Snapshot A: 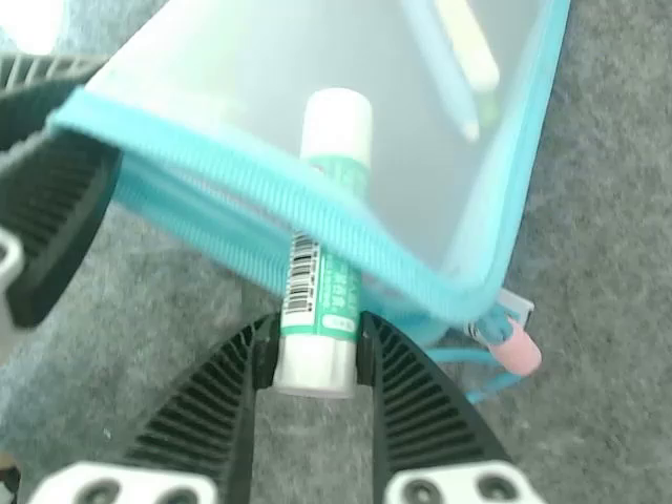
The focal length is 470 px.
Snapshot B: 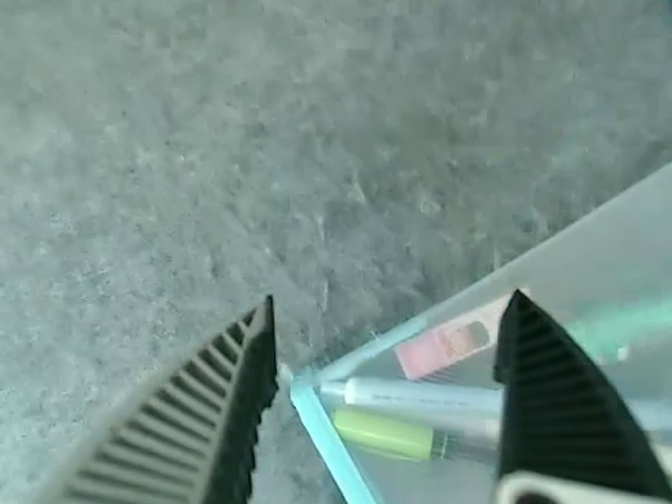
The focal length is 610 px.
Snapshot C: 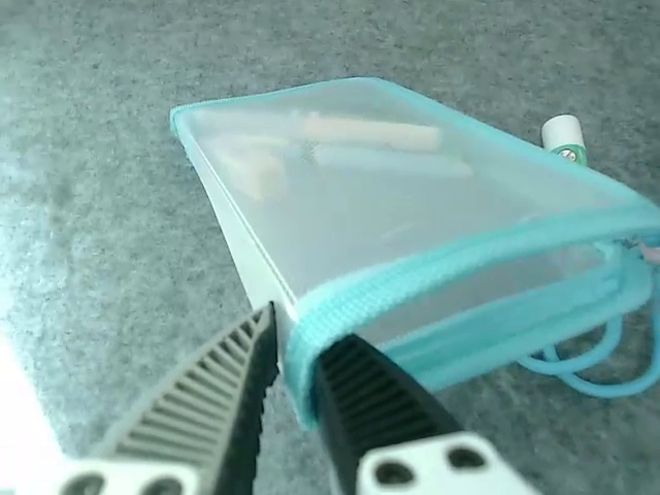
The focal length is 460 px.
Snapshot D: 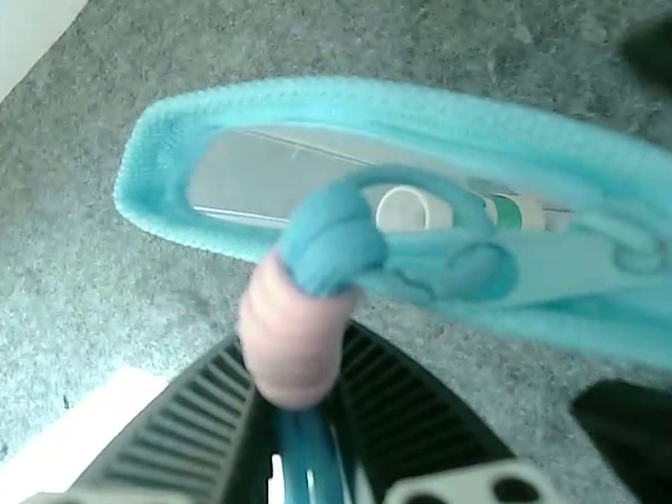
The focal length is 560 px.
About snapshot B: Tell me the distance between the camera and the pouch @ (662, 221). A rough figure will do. Approx. 261 mm.
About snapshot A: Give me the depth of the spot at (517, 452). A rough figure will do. Approx. 244 mm.
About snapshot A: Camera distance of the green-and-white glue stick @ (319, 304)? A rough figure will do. Approx. 129 mm.
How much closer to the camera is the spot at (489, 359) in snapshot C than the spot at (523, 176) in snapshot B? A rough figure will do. 143 mm.
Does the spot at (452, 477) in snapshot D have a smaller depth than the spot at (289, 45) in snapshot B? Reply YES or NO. YES.
